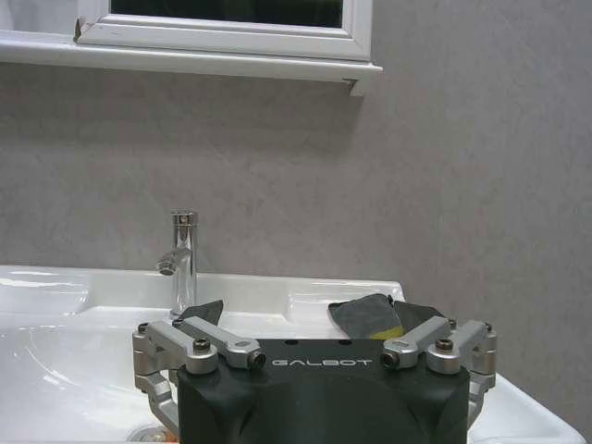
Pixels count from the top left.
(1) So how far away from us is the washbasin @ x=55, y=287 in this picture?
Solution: 65.5 cm
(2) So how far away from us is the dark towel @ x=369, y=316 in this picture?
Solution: 57.5 cm
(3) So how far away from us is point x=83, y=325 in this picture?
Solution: 58.4 cm
